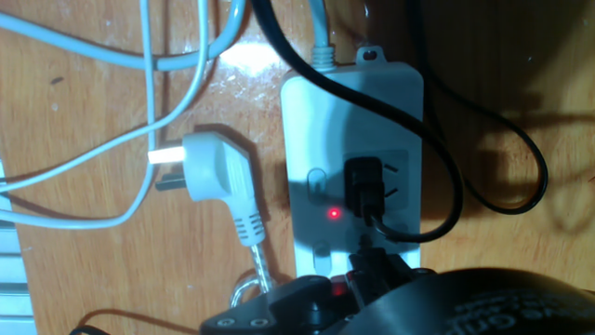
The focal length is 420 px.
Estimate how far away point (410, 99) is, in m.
0.206
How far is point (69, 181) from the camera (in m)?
0.246
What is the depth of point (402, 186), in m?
0.220
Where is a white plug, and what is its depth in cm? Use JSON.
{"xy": [216, 178], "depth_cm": 21.3}
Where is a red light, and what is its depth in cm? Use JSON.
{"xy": [333, 212], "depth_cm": 22.3}
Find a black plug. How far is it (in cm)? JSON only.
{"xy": [364, 184], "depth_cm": 20.5}
